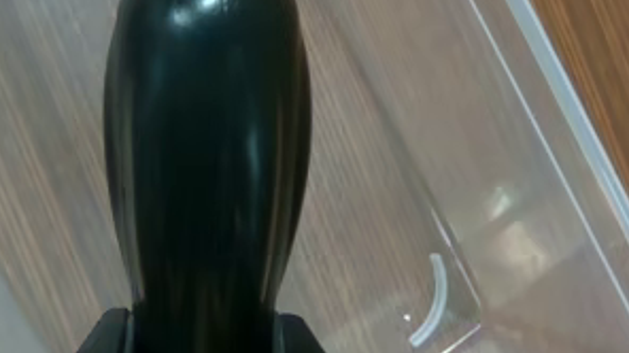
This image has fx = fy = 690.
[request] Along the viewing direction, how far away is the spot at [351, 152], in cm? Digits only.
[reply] 29.0
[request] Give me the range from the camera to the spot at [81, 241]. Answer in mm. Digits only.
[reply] 256
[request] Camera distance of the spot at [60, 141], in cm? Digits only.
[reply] 25.0
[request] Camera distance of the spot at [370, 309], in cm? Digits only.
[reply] 29.7
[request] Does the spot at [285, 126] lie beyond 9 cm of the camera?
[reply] No.
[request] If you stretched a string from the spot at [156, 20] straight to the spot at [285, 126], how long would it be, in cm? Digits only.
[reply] 1.7
